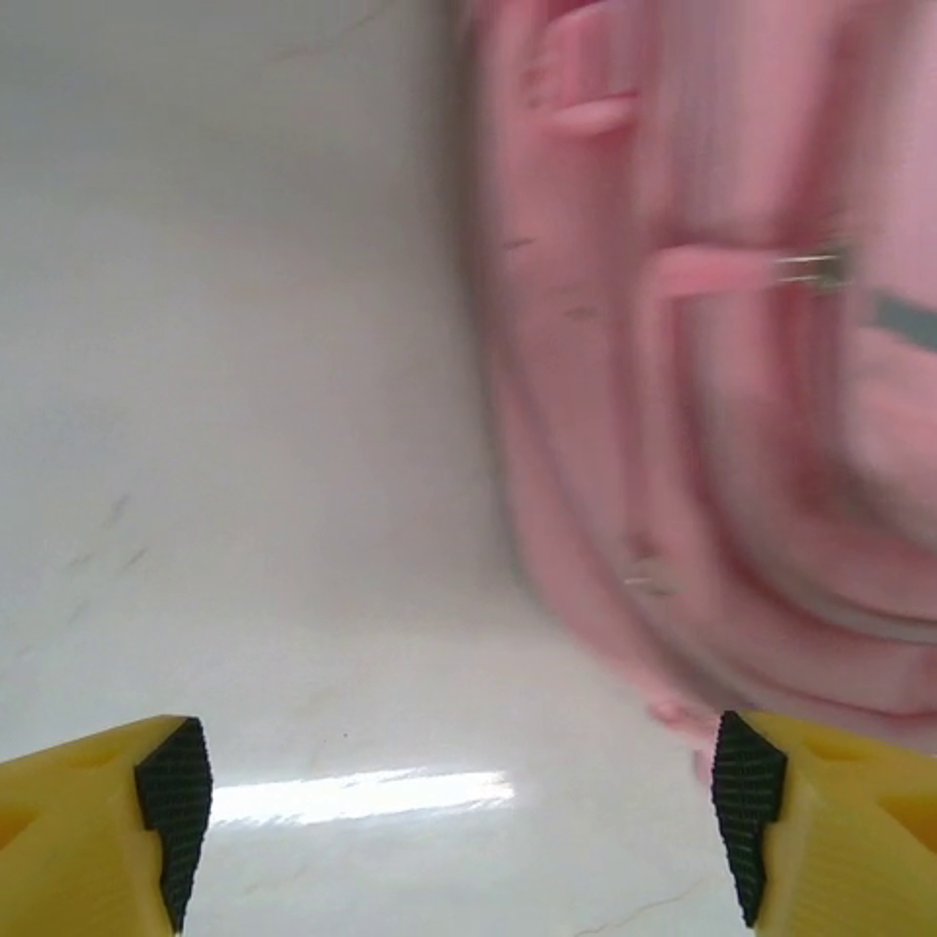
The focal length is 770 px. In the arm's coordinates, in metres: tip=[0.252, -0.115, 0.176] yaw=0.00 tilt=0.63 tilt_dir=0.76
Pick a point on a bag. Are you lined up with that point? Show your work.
Bag: at (801, 391)
Spot straight below the gripper: (220, 569)
Offset right in the image ≈ 0.123 m
Offset up in the image ≈ 0.050 m
Image right, in the arm's axes = (cos(yaw), sin(yaw)) = (cos(0.00), sin(0.00)) = (1.000, 0.000)
Image up, in the arm's axes = (-sin(yaw), cos(yaw)) = (0.000, 1.000)
Move = offset right · image right + offset up · image up = 0.123 · (1.000, 0.000) + 0.050 · (0.000, 1.000) = (0.123, 0.050) m
Goal = tip + move = (0.252, -0.115) + (0.123, 0.050) = (0.375, -0.065) m
Distance to move = √(0.123² + 0.050²) = 0.133 m
Lined up (within 0.02 m)? 0.133 ≥ 0.02, so no
